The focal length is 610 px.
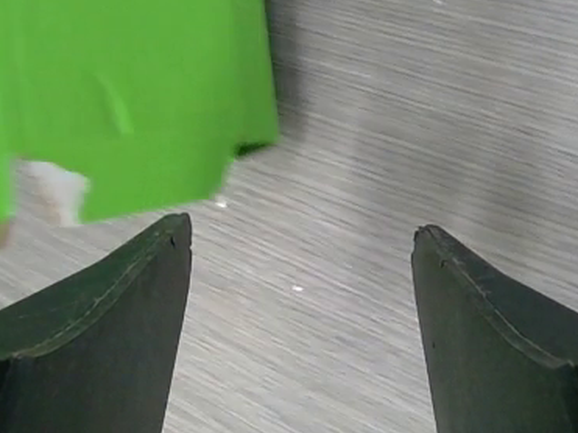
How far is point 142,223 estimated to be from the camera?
0.951 ft

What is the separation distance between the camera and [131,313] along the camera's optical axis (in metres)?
0.10

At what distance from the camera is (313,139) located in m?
0.24

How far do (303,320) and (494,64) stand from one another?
0.13 meters

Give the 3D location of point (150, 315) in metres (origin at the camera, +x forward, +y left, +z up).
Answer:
(0.113, 0.025, -0.018)

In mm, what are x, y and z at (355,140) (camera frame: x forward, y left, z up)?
(237, -26, 30)

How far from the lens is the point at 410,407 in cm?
24.3

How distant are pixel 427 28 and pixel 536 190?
7.0cm

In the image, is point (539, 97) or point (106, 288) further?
point (539, 97)

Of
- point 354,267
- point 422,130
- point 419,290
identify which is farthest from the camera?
point 354,267

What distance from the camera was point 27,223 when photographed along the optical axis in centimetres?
32.3

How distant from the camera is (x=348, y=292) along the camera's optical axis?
9.74 inches

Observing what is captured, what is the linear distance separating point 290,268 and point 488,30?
0.12 m

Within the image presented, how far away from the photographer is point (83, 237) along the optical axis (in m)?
0.31

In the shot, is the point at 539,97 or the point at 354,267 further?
the point at 354,267

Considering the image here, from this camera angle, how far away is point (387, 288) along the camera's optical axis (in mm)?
240

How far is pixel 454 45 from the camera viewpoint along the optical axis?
21.4 centimetres

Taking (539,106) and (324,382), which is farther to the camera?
(324,382)

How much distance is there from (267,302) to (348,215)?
54 mm

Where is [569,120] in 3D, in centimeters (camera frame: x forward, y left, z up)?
(20.1, -9.5, 3.2)

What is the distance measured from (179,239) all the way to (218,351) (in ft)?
0.50

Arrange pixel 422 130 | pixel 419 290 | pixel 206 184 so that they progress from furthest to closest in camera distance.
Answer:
1. pixel 422 130
2. pixel 206 184
3. pixel 419 290

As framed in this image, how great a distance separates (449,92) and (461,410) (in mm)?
143
